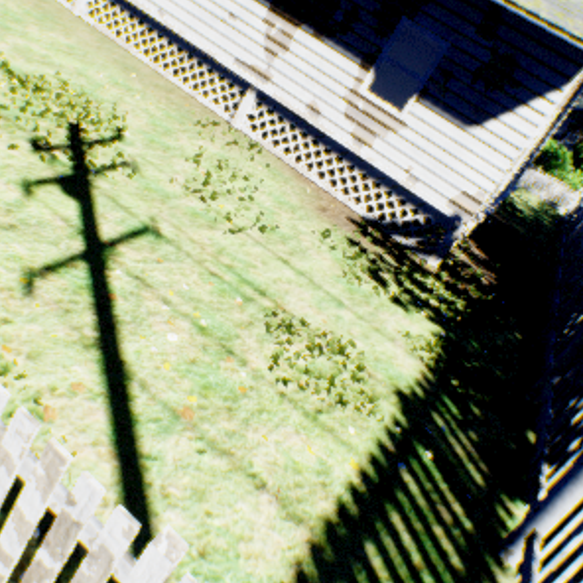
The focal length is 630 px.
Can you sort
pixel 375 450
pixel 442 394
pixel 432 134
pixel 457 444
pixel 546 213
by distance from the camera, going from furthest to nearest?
pixel 546 213 → pixel 432 134 → pixel 442 394 → pixel 457 444 → pixel 375 450

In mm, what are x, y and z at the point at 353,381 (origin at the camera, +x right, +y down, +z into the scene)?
(670, 947, 7039)

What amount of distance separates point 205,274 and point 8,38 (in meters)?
6.57

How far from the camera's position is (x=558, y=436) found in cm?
719

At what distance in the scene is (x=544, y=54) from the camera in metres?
10.5

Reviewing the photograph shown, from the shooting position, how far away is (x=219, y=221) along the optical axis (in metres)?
8.73

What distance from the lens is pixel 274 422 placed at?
226 inches

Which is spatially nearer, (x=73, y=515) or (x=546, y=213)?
(x=73, y=515)

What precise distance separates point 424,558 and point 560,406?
138 inches

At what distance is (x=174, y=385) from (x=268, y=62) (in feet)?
29.5

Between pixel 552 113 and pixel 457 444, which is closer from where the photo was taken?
pixel 457 444

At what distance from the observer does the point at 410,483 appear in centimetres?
609

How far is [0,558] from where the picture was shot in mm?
2870

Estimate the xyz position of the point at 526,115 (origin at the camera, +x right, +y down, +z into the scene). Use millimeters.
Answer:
(4083, -3101, 10860)

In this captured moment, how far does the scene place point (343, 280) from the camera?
30.6 feet

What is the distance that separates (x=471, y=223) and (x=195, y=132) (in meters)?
5.41

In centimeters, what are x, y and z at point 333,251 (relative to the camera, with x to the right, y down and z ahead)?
(67, -69, 1014)

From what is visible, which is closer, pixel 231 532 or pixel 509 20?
pixel 231 532

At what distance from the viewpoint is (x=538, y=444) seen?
7.39 metres

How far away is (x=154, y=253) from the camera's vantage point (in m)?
7.06

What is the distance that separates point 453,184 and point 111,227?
22.8ft

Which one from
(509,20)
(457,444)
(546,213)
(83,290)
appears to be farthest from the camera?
(546,213)

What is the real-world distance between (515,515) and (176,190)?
5.78 metres
